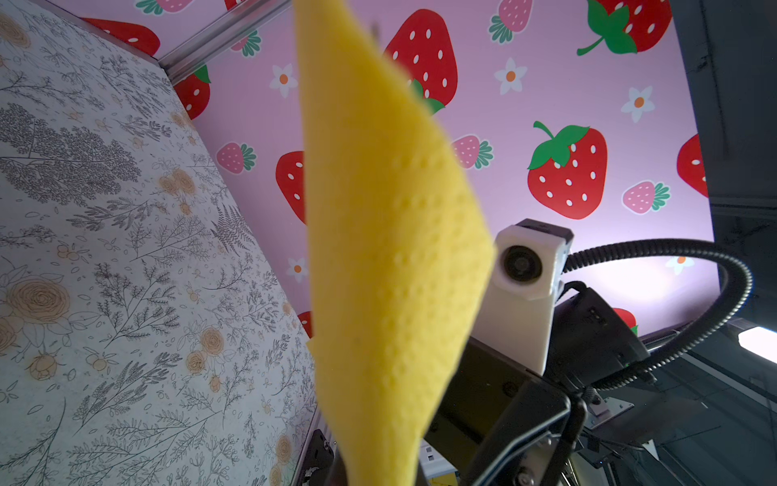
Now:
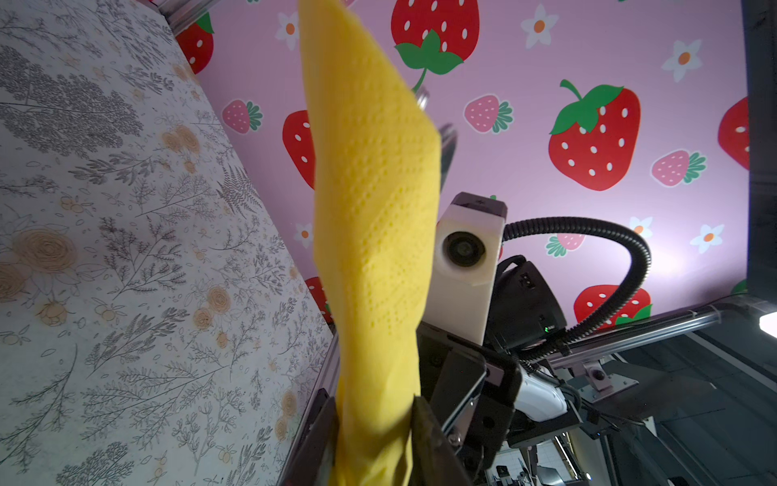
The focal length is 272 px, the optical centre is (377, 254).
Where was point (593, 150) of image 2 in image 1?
[568, 182]
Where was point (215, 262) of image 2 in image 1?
[209, 302]
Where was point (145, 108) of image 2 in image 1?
[143, 154]
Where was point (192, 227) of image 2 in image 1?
[186, 267]
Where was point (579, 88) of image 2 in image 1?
[551, 128]
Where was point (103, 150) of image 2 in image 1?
[101, 197]
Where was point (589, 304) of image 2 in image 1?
hidden
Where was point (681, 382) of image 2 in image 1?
[674, 402]
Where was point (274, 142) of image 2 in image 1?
[267, 181]
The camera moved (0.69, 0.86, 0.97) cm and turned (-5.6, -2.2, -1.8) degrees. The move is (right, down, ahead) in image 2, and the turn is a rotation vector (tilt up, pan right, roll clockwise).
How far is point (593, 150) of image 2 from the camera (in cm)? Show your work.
In image 1: (568, 182)
Lens distortion: small
With the camera's turn undone = (568, 182) rotated by (5.6, 2.2, 1.8) degrees = (593, 157)
Shift in y = 157 - 150 = 7 px, too small to triangulate
Depth ≈ 54.8 cm
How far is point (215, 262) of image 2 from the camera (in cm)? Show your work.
In image 1: (209, 302)
Lens distortion: small
With the camera's turn undone = (209, 302) rotated by (5.6, 2.2, 1.8) degrees = (224, 269)
Shift in x = 224 - 215 = 9 px, too small to triangulate
Depth ≈ 42.3 cm
